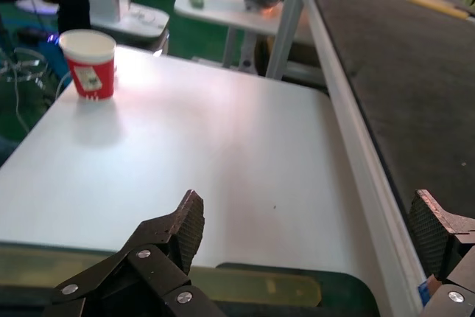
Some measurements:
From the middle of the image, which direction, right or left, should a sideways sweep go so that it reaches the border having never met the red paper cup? Right.
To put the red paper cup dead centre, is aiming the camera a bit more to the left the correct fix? Yes.
